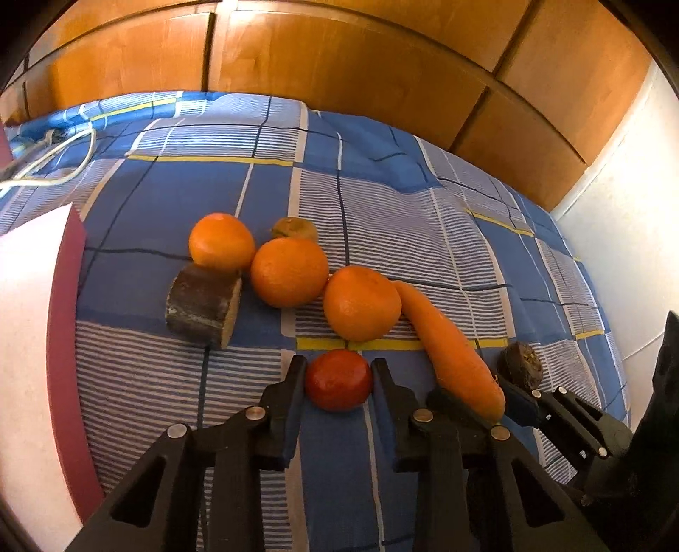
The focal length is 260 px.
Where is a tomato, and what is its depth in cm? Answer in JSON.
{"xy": [338, 384], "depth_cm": 10.7}
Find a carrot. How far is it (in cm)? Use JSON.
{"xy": [463, 372], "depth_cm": 12.4}
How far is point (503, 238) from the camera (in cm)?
25.8
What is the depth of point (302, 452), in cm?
10.1
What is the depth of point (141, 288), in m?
0.116
